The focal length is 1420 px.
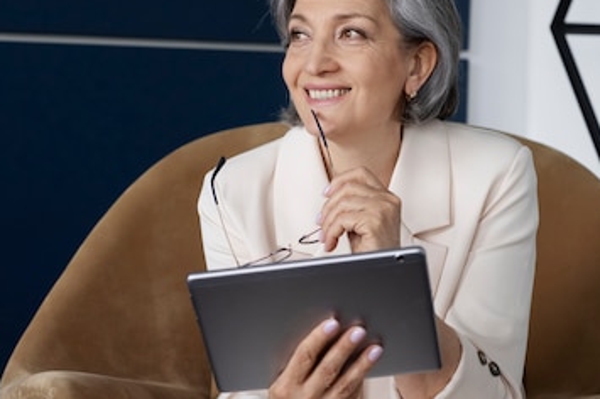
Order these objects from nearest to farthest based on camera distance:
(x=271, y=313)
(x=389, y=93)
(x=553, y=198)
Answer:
1. (x=271, y=313)
2. (x=389, y=93)
3. (x=553, y=198)

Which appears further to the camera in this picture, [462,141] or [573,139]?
[573,139]

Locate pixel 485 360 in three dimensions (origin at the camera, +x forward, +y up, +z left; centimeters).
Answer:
(196, -22, -25)

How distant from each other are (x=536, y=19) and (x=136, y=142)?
4.00ft

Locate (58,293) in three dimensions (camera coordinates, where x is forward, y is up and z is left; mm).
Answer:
(2359, -156, 403)

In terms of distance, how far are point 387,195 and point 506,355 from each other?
0.98 feet

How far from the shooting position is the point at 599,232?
2480 millimetres

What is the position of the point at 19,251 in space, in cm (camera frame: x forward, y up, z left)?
(332, -12, 66)

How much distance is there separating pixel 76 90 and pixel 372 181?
1547 millimetres

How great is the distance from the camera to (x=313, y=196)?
213 cm

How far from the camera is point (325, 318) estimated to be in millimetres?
1699

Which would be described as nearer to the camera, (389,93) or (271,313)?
(271,313)

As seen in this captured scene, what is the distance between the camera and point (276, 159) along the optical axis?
7.27ft

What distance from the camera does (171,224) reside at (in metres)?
2.46

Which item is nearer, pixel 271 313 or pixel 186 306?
pixel 271 313

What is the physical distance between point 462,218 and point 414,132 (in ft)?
0.55

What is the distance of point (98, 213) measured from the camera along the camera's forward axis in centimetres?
342

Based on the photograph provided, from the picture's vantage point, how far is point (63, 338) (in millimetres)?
2313

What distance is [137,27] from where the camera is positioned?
3437 millimetres

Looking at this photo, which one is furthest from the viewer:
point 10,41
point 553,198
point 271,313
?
point 10,41

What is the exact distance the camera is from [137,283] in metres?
2.42

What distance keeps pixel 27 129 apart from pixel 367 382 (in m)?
1.56

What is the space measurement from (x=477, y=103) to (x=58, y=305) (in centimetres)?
193
